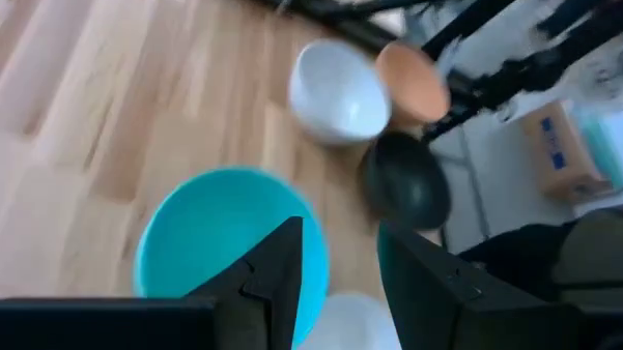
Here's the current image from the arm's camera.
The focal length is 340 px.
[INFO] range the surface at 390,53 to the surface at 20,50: 0.49 meters
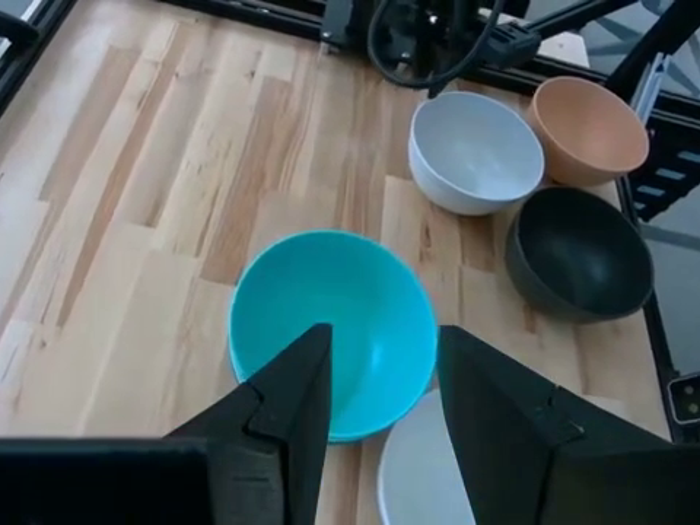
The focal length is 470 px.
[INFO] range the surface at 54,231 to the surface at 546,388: 0.48 meters
